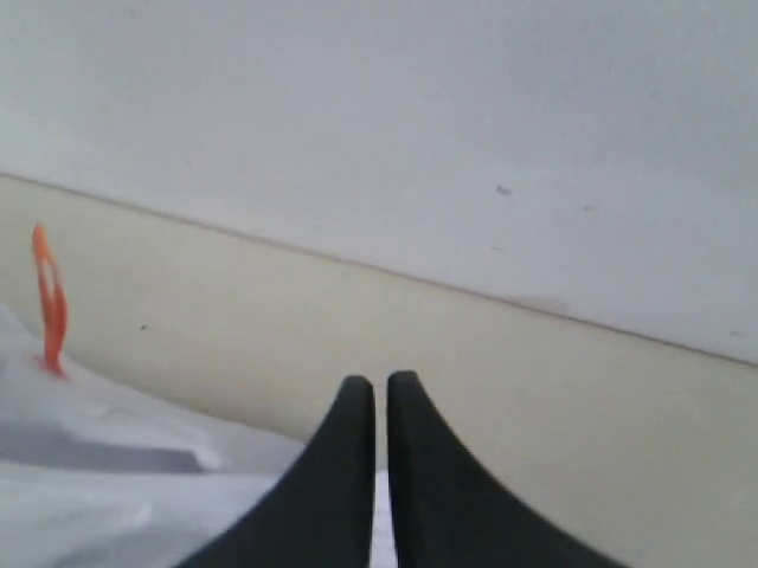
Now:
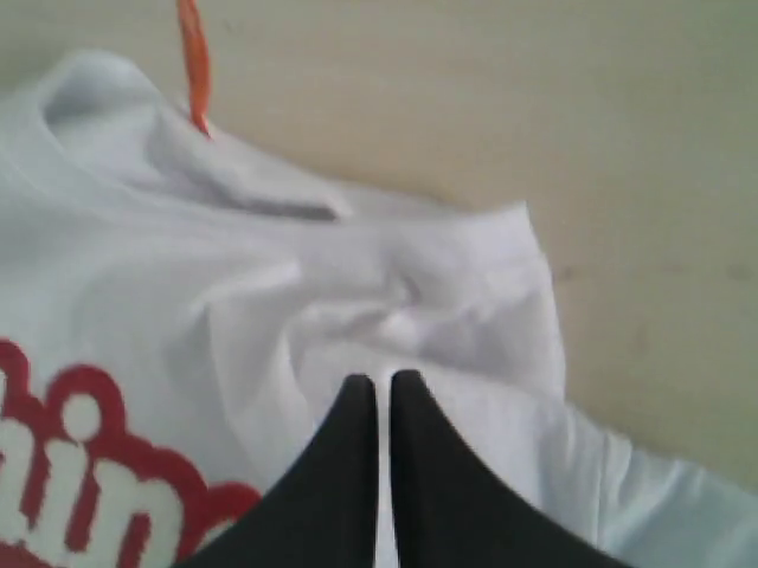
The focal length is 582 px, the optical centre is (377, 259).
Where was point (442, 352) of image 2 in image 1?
out of view
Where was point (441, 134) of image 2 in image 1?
hidden
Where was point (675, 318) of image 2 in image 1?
out of view
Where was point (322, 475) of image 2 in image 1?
on the gripper
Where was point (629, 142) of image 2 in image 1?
hidden
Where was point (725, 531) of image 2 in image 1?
out of view
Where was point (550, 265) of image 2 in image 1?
out of view
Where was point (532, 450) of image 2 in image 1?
out of view
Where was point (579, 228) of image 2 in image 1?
out of view
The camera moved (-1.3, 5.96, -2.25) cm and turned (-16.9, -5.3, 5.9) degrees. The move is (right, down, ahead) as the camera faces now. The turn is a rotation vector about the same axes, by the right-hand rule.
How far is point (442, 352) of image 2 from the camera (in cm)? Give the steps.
Same point in image 1: out of view, so can't triangulate
Depth by eye ≈ 20.1 cm
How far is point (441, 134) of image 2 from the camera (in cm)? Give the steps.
Same point in image 1: hidden, so can't triangulate
Depth by eye ≈ 21.9 cm
